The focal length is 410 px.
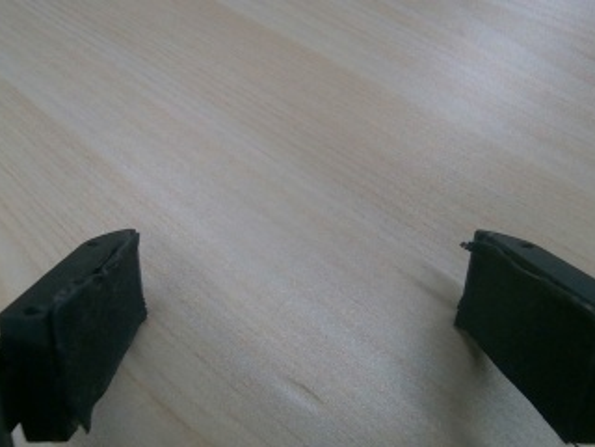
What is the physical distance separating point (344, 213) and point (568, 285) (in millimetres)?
61

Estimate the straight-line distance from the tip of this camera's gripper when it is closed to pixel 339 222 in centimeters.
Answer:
1.4

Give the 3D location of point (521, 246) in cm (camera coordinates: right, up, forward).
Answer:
(4.2, -0.4, 8.0)

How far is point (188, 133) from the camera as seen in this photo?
0.419ft

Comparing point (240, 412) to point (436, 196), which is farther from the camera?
point (436, 196)

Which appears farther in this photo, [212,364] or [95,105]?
[95,105]

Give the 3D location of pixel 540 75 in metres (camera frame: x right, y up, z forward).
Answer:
(0.087, 0.053, 0.152)

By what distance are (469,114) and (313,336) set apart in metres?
0.093

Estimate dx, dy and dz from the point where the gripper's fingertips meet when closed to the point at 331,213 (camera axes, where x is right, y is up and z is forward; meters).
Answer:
(0.010, 0.009, 0.005)

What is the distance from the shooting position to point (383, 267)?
4.39 inches

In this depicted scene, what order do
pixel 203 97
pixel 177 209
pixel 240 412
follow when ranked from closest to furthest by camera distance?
pixel 240 412 → pixel 177 209 → pixel 203 97

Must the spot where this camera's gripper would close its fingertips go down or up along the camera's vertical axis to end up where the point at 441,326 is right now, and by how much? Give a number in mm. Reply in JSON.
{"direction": "down", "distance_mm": 20}

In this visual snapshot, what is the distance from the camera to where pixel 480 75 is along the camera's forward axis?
0.493ft

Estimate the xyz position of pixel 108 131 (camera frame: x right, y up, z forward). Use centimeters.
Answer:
(-6.1, 3.0, 12.6)

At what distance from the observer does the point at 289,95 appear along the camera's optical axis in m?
0.139

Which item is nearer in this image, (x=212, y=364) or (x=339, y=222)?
(x=212, y=364)

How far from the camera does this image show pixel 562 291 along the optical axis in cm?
6.6

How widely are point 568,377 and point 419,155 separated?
7.9 cm

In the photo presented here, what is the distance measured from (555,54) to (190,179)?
0.143 m

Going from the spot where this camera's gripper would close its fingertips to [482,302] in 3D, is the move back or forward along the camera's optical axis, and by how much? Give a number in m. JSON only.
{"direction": "back", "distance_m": 0.030}

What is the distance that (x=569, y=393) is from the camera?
65 millimetres

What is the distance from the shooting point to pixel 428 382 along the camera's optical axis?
9.8 cm

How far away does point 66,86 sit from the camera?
0.439 ft

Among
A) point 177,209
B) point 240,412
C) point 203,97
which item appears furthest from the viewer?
point 203,97

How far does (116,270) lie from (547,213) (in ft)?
0.391

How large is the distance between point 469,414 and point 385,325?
26 mm

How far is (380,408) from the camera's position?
9.4 cm
